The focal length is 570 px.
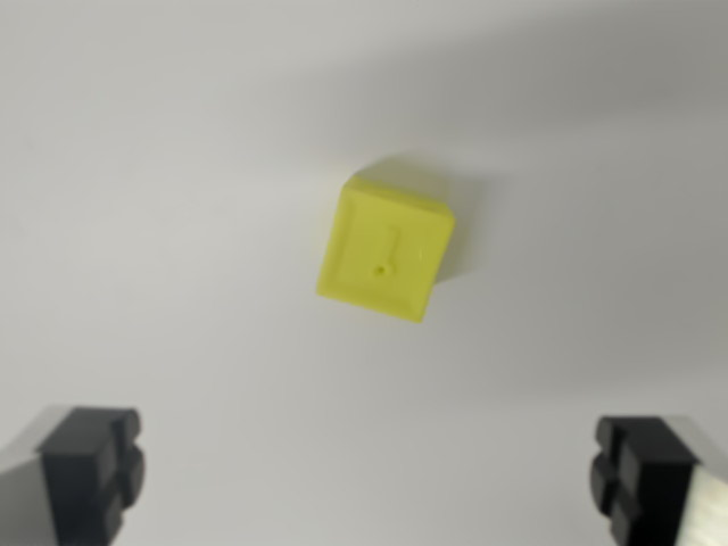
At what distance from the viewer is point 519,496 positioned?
357 millimetres

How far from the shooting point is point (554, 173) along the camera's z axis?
0.307 m

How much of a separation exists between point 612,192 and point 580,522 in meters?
0.204

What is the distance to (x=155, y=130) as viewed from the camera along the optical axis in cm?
30.5

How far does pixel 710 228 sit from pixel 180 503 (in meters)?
0.350

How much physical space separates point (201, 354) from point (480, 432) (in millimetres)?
172

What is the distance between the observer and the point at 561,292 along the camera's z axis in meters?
0.324

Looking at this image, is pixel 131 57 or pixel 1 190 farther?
pixel 1 190

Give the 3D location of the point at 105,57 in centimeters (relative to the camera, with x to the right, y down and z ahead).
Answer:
(-13.6, -11.1, 29.6)

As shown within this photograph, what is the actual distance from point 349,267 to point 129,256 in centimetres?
13.6

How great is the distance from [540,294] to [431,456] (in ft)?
0.391

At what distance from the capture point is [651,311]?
32.4 cm

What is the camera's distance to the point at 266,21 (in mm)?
289

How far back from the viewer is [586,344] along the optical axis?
33.1 centimetres

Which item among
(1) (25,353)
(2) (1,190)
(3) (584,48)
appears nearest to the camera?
(3) (584,48)

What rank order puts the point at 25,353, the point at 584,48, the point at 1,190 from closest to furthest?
the point at 584,48, the point at 1,190, the point at 25,353

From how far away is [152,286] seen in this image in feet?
1.074

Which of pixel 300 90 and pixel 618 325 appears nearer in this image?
pixel 300 90

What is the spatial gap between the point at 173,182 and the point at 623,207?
0.242 m

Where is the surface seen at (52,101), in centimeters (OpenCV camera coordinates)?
(-16.7, -9.0, 30.2)

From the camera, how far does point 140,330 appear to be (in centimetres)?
33.5

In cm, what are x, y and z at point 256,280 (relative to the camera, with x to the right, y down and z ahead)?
(-6.6, 0.3, 32.5)
